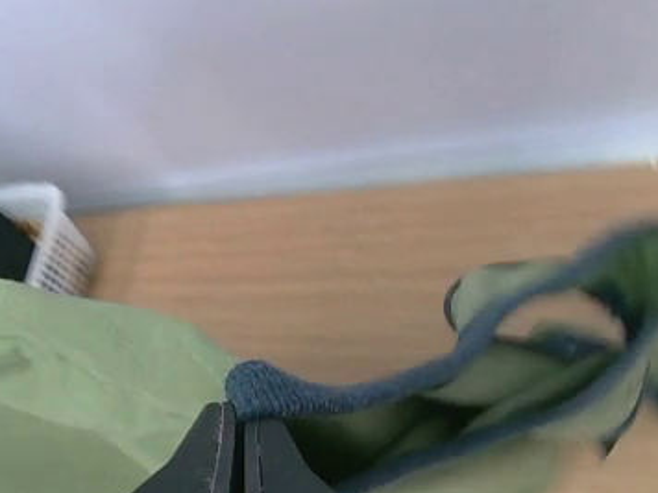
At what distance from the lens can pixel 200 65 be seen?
654 mm

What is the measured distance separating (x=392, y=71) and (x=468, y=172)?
0.128 metres

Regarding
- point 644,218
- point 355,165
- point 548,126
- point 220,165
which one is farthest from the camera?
point 220,165

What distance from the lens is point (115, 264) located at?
33.42 inches

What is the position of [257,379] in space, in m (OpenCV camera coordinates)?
(-0.013, 0.025, 0.135)

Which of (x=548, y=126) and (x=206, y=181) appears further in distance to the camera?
(x=206, y=181)

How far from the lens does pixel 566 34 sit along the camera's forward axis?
55.5cm

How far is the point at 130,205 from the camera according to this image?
88.5 centimetres

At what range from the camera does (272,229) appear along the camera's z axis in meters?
0.762

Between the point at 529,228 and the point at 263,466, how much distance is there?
1.879 feet

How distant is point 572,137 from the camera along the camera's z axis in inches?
25.57

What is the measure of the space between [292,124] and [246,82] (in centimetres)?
6.9

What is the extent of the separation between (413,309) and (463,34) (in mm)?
230

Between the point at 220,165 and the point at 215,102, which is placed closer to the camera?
the point at 215,102

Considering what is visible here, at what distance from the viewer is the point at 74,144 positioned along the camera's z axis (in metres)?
0.825

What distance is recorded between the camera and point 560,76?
0.596 m

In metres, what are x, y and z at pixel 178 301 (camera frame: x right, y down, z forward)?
(-0.165, 0.061, 0.779)

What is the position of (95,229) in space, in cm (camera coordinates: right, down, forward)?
(-29.5, -2.1, 89.5)

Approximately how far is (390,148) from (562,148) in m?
0.156

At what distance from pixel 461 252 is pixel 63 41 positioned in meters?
0.404

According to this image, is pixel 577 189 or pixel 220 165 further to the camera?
pixel 220 165

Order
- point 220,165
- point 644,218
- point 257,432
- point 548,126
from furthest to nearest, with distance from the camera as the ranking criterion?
point 220,165
point 548,126
point 644,218
point 257,432

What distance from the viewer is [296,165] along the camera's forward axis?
770 millimetres
